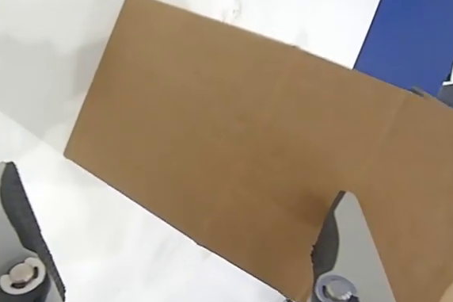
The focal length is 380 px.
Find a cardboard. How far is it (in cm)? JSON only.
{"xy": [236, 135], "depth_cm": 14.1}
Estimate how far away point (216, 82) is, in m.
0.143
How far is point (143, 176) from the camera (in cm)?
16.1
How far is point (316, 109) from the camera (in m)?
0.129
